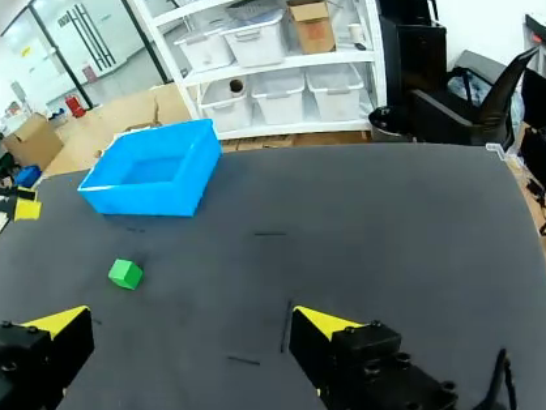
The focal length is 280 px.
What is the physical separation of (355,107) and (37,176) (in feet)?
11.11

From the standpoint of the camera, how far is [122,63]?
2989mm

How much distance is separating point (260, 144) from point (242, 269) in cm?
142.9

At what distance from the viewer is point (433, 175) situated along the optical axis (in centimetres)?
35.9

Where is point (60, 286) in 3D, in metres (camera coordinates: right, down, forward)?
(-0.343, 0.138, 0.344)

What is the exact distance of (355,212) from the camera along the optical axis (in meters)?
0.35

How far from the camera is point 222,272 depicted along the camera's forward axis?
32.4 centimetres

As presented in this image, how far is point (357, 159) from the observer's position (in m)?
0.41

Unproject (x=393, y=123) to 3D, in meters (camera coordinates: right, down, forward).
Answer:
(0.624, -0.398, 1.253)

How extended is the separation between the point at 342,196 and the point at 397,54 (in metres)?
1.27

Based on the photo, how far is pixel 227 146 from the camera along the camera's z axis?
173.7cm

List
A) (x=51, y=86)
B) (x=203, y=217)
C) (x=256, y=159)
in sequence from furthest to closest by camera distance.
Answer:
(x=51, y=86)
(x=256, y=159)
(x=203, y=217)

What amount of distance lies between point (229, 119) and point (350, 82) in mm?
753

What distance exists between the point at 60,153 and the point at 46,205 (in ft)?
9.74

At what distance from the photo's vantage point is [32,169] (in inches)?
91.77

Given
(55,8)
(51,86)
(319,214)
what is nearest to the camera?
(319,214)

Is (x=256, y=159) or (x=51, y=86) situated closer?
(x=256, y=159)

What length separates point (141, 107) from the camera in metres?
2.76

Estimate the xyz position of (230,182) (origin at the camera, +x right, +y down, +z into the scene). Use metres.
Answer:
(-0.067, -0.037, 0.437)

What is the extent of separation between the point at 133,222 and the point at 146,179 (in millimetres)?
110

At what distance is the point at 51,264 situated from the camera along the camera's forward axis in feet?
1.26

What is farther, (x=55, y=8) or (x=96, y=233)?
(x=55, y=8)

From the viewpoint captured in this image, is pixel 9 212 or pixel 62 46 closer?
pixel 9 212
